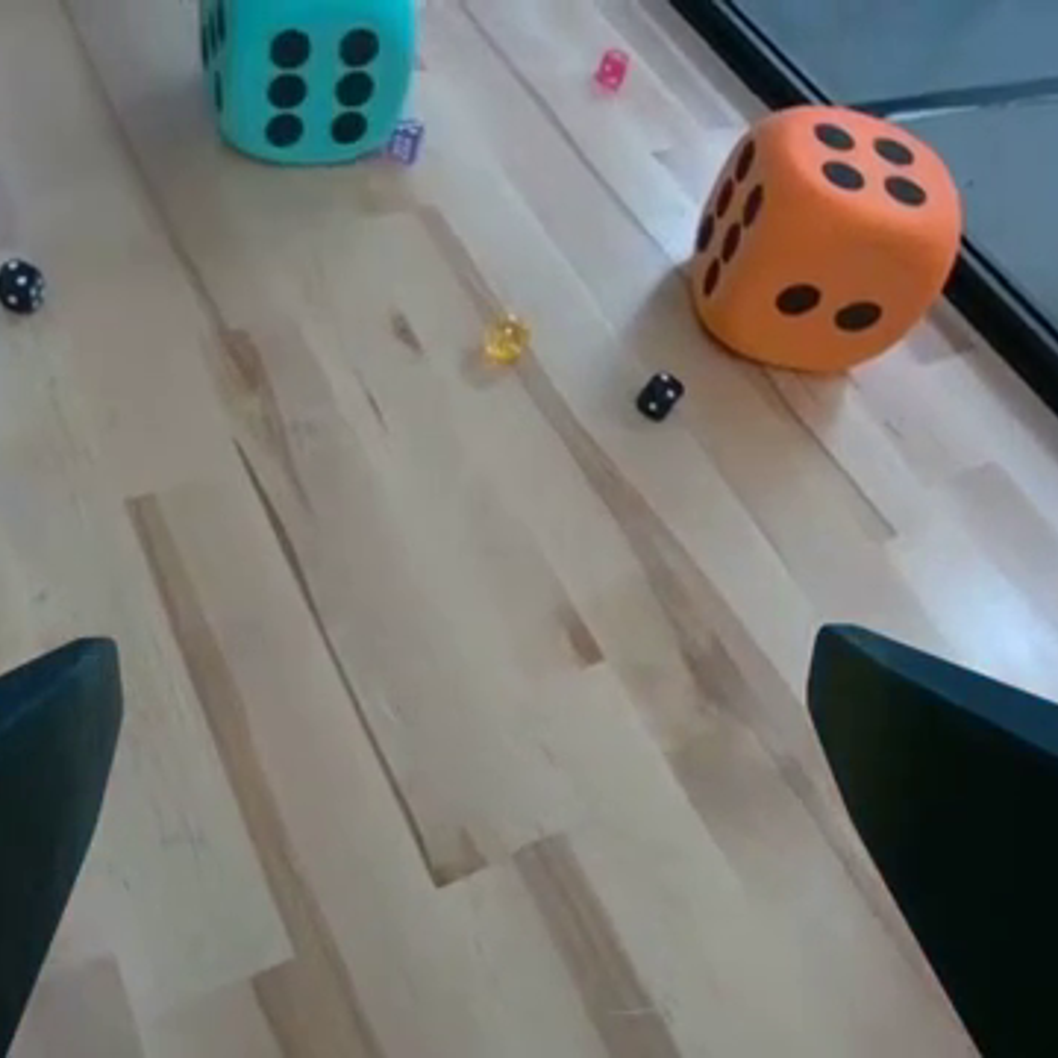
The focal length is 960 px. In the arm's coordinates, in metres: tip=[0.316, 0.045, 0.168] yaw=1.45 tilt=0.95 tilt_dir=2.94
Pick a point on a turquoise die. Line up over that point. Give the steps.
Turquoise die: at (307, 60)
Going straight down, the gripper lands at: (356, 961)
Gap right in the picture ≈ -0.035 m
Gap up in the picture ≈ 0.326 m
Picture right, in the arm's axes = (cos(yaw), sin(yaw)) = (cos(1.45), sin(1.45)) = (0.121, 0.993)
Picture up, in the arm's axes = (-sin(yaw), cos(yaw)) = (-0.993, 0.121)
Move = gap right * picture right + gap up * picture up = -0.035 * (0.121, 0.993) + 0.326 * (-0.993, 0.121) = (-0.328, 0.005) m
Target = tip + move = (0.316, 0.045) + (-0.328, 0.005) = (-0.012, 0.050) m
Distance to move = sqrt((-0.328)^2 + 0.005^2) = 0.328 m
Lined up before the move (within 0.02 m)? 0.328 >= 0.02, so no
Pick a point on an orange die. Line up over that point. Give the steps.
Orange die: at (830, 224)
Going straight down, the gripper lands at: (356, 961)
Gap right in the picture ≈ 0.165 m
Gap up in the picture ≈ 0.247 m
Picture right, in the arm's axes = (cos(yaw), sin(yaw)) = (cos(1.45), sin(1.45)) = (0.121, 0.993)
Picture up, in the arm's axes = (-sin(yaw), cos(yaw)) = (-0.993, 0.121)
Move = gap right * picture right + gap up * picture up = 0.165 * (0.121, 0.993) + 0.247 * (-0.993, 0.121) = (-0.225, 0.194) m
Target = tip + move = (0.316, 0.045) + (-0.225, 0.194) = (0.091, 0.239) m
Distance to move = sqrt((-0.225)^2 + 0.194^2) = 0.297 m
Lined up before the move (within 0.02 m)? 0.297 >= 0.02, so no
